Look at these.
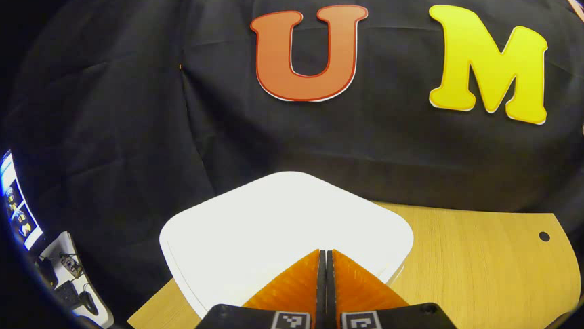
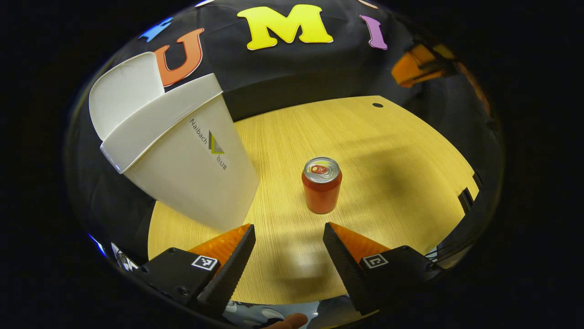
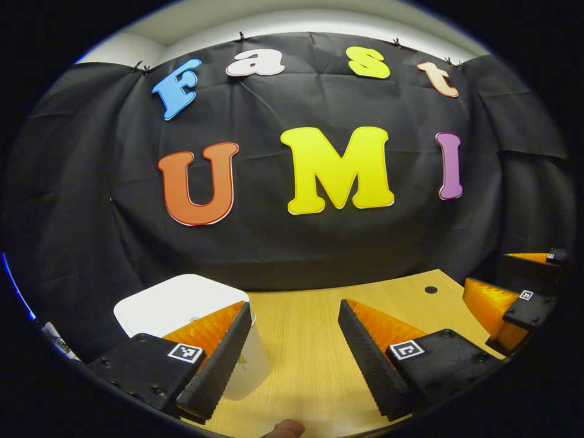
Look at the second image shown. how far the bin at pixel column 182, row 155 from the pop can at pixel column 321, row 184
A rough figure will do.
The Euclidean distance from the bin at pixel column 182, row 155 to the pop can at pixel column 321, row 184 measures 18cm.
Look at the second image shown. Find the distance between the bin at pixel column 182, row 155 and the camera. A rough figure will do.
In camera coordinates, the bin at pixel column 182, row 155 has a depth of 14cm.
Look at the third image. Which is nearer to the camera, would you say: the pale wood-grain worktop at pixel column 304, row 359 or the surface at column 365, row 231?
Checking the pale wood-grain worktop at pixel column 304, row 359 against the surface at column 365, row 231, the one with less depth is the pale wood-grain worktop at pixel column 304, row 359.
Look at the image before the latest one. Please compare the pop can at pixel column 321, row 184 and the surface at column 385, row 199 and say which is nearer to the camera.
Measured from the camera, the closer of the pop can at pixel column 321, row 184 and the surface at column 385, row 199 is the pop can at pixel column 321, row 184.
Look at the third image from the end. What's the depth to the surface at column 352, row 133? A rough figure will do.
Measured from the camera, the surface at column 352, row 133 is 50cm away.
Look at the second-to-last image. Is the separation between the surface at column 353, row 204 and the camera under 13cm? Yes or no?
no
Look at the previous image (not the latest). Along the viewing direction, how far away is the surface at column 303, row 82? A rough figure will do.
The range from the camera to the surface at column 303, row 82 is 50cm.
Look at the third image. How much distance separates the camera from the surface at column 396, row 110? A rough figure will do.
The surface at column 396, row 110 sits 52cm from the camera.
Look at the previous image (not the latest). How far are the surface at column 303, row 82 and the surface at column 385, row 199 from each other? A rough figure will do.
The straight-line distance between the surface at column 303, row 82 and the surface at column 385, row 199 is 55cm.
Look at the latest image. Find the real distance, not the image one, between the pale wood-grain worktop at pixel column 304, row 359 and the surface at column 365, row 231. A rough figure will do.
The 3D distance between the pale wood-grain worktop at pixel column 304, row 359 and the surface at column 365, row 231 comes to 45cm.
